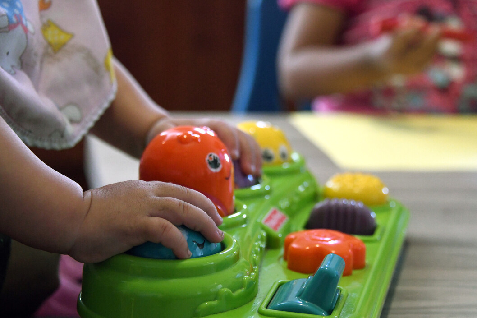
the purple ridged shape at (342, 217) measured length	0.044 m.
the orange flower shape at (320, 246) len	0.049 m.
lens-to-purple ridged shape at (342, 217) distance	0.573 m.
